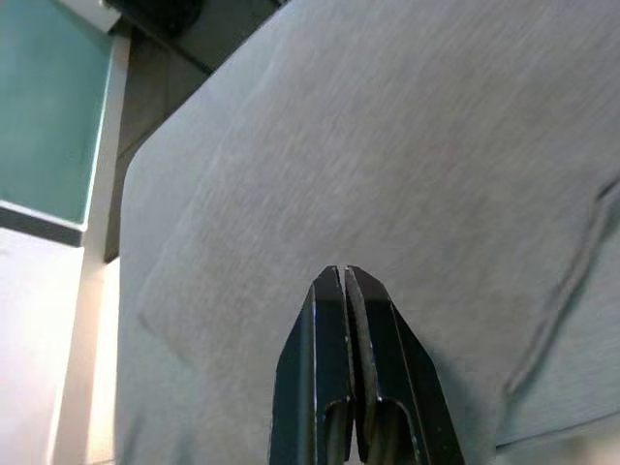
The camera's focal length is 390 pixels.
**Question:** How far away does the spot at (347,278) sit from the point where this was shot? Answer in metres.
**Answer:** 0.09 m.

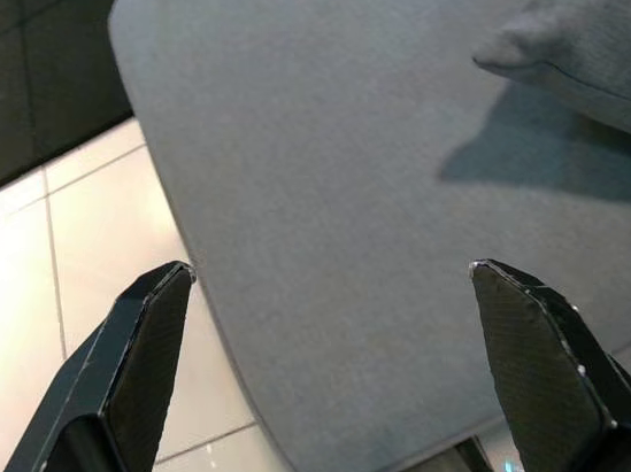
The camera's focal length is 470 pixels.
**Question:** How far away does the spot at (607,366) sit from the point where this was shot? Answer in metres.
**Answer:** 0.07 m.

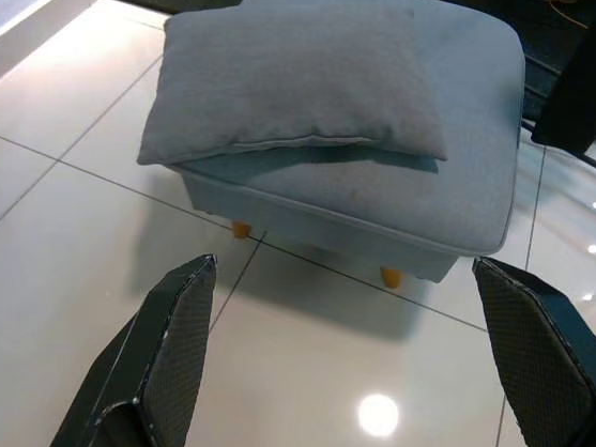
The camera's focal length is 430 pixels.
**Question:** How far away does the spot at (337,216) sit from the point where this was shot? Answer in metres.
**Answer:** 0.55 m.

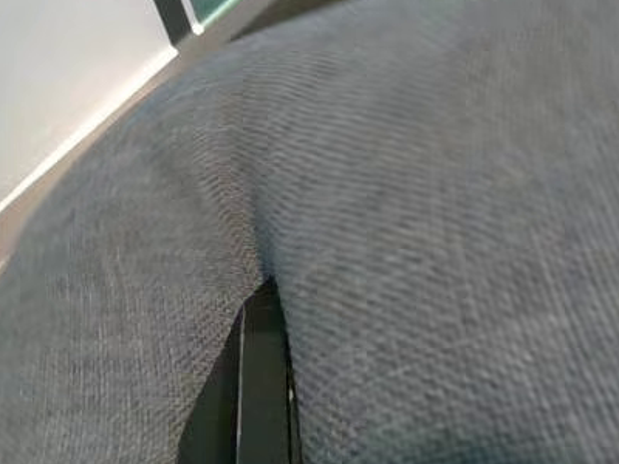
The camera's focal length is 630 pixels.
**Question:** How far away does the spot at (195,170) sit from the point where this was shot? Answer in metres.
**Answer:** 0.12 m.

